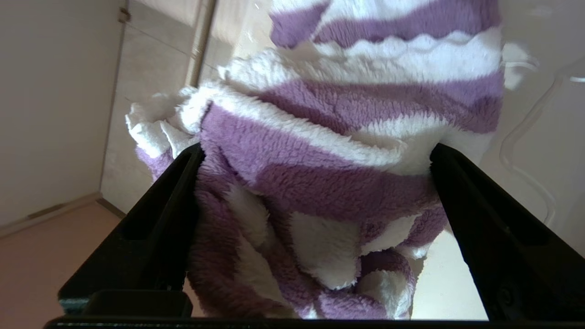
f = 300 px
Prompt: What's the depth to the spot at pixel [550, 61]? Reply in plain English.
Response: The spot at pixel [550, 61] is at a depth of 14.4 centimeters.

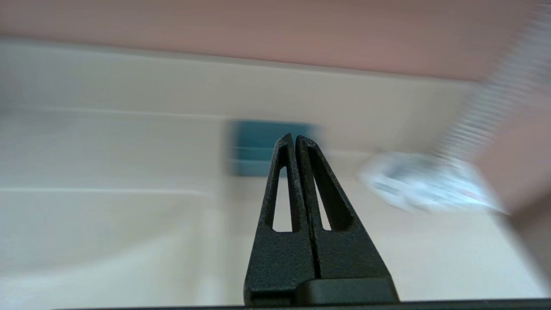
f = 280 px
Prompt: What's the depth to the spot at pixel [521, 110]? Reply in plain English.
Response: The spot at pixel [521, 110] is at a depth of 43.0 centimeters.

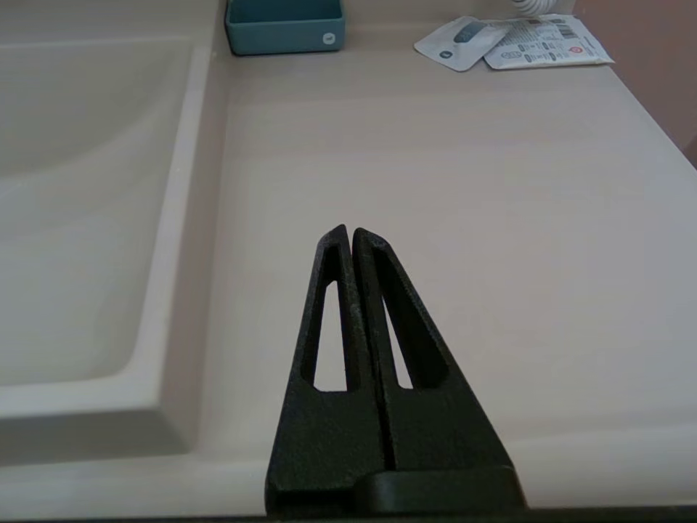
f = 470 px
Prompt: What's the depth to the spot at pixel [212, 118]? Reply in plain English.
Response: The spot at pixel [212, 118] is at a depth of 36.5 centimeters.

